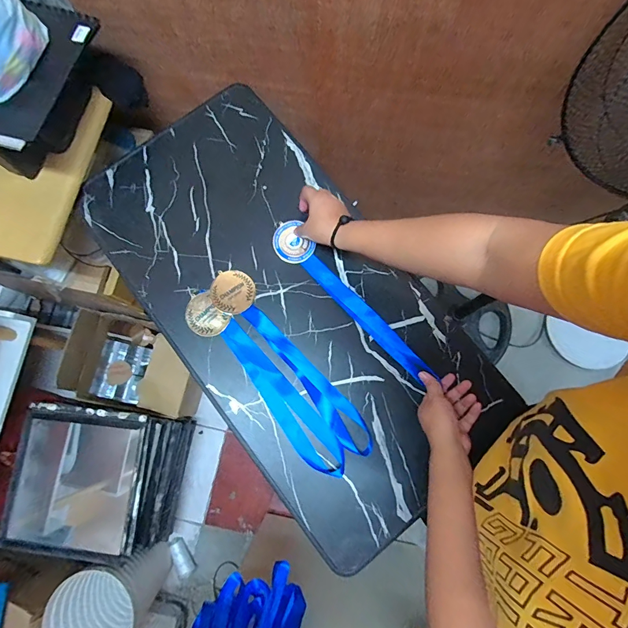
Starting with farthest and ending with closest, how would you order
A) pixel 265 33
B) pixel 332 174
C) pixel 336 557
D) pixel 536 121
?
pixel 332 174
pixel 536 121
pixel 265 33
pixel 336 557

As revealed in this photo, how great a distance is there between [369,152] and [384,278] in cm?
38.7

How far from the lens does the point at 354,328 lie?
0.618 metres

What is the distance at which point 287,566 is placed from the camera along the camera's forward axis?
2.371ft

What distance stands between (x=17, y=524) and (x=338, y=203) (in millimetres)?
1196

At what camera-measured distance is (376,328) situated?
603 millimetres

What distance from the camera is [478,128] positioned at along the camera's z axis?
754mm

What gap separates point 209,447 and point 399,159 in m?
1.099

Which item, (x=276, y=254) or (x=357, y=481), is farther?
(x=276, y=254)

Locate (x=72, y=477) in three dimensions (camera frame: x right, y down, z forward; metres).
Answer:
(-0.847, 0.575, 1.293)

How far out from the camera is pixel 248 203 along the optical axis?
2.178 ft

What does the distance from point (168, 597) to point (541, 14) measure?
1.658 metres

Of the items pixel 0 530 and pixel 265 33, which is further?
pixel 0 530

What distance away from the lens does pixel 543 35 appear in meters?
0.562

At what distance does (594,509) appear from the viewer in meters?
0.245

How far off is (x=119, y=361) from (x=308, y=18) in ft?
3.538

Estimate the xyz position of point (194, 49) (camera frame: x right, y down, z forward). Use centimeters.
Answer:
(-21.8, -48.0, 66.9)

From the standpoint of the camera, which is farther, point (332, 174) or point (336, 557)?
point (332, 174)

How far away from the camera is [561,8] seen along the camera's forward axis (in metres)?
0.524

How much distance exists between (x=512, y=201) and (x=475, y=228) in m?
0.702

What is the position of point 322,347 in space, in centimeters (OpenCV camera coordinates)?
(1.4, 5.6, 61.5)

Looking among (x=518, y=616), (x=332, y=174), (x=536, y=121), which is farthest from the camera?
(x=332, y=174)

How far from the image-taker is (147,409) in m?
1.098
